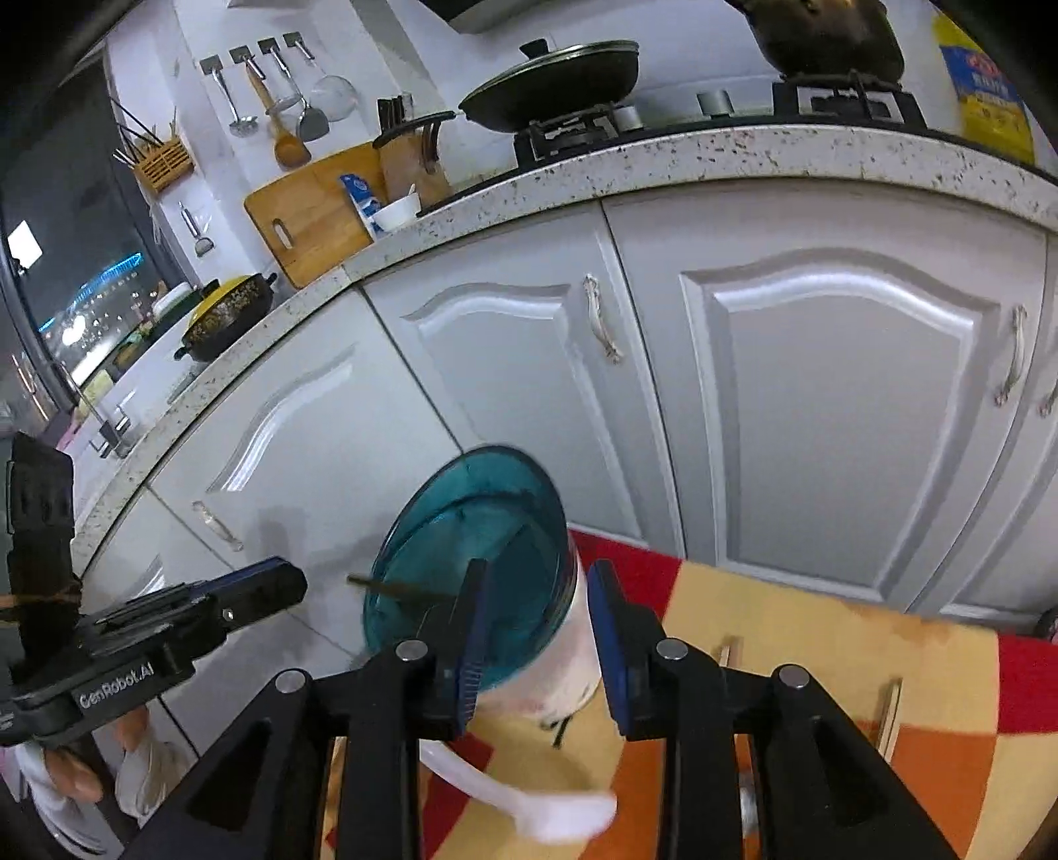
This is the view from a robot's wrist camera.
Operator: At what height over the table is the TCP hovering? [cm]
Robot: About 15.3 centimeters
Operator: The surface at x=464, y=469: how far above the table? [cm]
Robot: About 13.5 centimeters
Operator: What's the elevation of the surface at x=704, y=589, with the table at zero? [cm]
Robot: About 0.0 centimeters
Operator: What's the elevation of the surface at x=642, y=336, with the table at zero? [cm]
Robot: About 5.3 centimeters
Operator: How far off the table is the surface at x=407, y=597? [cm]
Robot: About 10.7 centimeters
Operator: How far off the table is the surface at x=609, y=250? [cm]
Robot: About 15.8 centimeters
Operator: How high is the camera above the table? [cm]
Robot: About 25.9 centimeters
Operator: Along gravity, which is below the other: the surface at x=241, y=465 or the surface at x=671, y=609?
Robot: The surface at x=671, y=609
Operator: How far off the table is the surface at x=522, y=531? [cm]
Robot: About 10.3 centimeters
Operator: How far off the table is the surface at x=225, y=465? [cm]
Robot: About 13.3 centimeters
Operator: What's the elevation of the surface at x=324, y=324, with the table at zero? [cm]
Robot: About 18.9 centimeters
